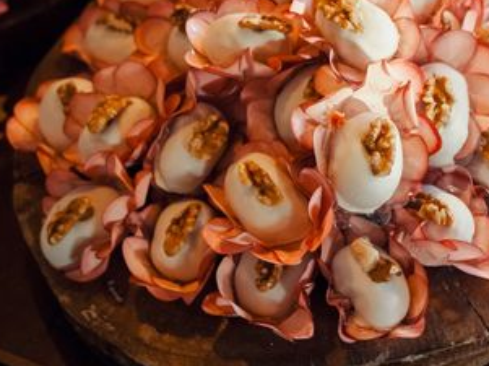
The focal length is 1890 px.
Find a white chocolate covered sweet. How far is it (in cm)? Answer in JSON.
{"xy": [366, 161], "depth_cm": 79.0}
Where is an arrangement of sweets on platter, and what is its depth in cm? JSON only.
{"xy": [299, 124], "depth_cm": 81.0}
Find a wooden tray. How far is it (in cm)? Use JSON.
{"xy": [325, 360], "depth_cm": 81.1}
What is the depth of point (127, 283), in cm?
84.6
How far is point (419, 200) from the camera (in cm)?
82.2
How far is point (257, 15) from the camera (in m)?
0.84
